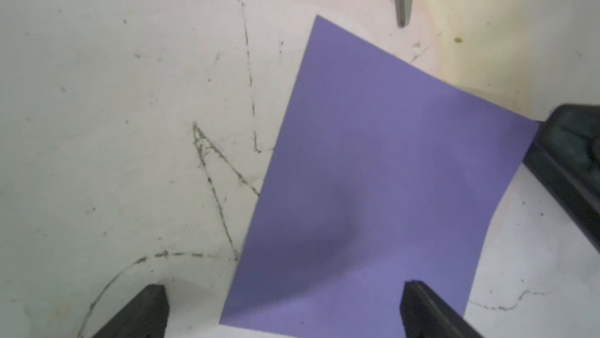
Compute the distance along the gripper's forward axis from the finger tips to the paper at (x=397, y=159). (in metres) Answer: 0.041 m.
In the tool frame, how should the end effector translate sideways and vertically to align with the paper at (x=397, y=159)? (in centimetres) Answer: Right by 4.9 cm, then up by 2.8 cm.
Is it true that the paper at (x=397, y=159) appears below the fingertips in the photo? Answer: No.
